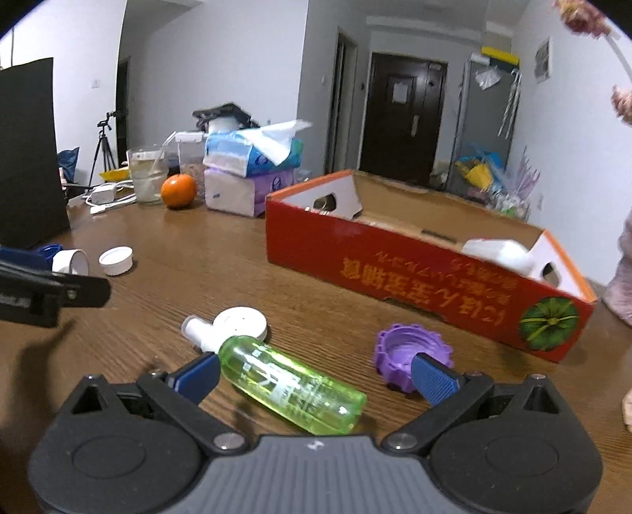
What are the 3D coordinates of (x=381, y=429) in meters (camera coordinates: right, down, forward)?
(0.039, 0.088, 0.160)

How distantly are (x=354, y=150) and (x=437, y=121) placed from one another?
1.428 metres

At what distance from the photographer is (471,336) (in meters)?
0.240

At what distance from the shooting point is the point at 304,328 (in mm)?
235

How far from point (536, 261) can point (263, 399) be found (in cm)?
40.4

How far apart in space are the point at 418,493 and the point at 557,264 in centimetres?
36.6

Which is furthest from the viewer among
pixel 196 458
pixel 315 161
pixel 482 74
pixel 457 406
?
pixel 315 161

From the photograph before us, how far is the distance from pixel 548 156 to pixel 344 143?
9.729 ft

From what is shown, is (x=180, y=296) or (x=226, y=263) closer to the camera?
(x=180, y=296)

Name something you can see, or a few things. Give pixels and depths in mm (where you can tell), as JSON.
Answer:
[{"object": "white disc", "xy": [241, 321], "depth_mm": 207}, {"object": "green bottle", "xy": [292, 383], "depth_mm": 141}, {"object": "purple cap", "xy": [410, 356]}, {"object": "box", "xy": [427, 272], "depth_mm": 238}]

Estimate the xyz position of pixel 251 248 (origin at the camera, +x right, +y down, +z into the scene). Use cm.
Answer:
(-7.9, -4.4, 34.8)

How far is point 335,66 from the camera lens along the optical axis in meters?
2.784

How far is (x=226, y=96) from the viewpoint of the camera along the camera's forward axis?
2518 millimetres

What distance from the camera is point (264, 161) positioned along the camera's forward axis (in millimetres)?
403

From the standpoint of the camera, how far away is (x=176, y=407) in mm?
66

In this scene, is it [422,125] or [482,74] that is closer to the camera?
[482,74]

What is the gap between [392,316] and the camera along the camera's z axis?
10.16 inches

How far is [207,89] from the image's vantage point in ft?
8.337
